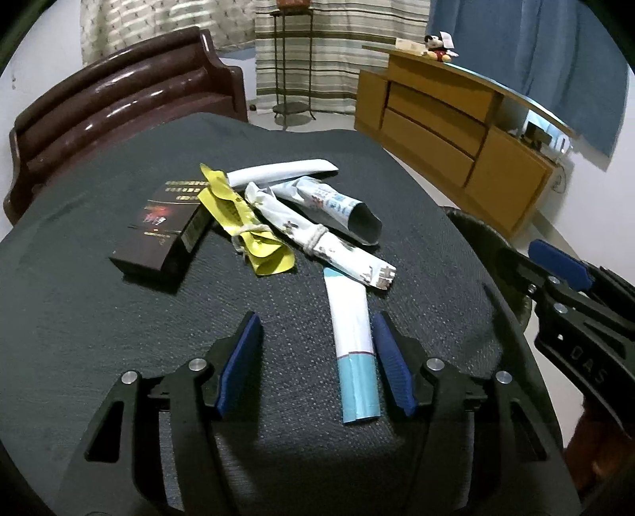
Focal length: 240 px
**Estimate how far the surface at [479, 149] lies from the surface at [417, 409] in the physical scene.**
1165 millimeters

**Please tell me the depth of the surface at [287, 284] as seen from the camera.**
138 millimeters

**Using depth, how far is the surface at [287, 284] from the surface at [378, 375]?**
70 millimeters

